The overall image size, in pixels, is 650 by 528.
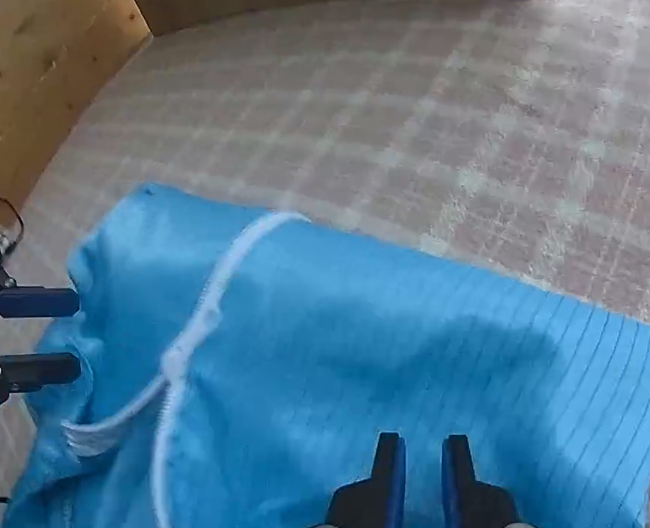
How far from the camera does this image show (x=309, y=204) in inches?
10.62

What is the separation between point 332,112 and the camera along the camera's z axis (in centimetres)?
30.4

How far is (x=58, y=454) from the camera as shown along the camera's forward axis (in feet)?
0.724

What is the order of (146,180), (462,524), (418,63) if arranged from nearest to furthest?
(462,524) → (418,63) → (146,180)

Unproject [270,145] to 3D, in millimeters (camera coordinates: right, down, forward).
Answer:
(-41, -84, 321)

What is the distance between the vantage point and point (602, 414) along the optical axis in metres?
0.101

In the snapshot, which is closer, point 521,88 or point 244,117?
point 521,88

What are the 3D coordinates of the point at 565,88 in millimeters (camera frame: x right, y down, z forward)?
(128, -105, 222)

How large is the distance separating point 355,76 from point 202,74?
0.224m

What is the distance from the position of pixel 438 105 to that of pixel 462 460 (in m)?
0.219

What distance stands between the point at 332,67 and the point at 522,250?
222 millimetres

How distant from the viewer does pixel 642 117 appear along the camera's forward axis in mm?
189

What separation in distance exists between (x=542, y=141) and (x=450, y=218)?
64 mm

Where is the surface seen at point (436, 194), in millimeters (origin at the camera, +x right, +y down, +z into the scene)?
(55, -36, 227)

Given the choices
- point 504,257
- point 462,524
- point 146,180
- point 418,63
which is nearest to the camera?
point 462,524

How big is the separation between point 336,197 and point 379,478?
0.189 metres

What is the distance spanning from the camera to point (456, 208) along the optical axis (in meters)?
0.218

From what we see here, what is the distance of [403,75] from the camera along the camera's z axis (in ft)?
0.948

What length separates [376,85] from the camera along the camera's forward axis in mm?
298

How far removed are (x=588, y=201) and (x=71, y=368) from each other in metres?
0.282

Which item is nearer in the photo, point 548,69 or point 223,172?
point 548,69

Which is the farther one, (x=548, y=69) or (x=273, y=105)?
(x=273, y=105)

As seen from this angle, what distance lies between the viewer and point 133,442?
0.690ft
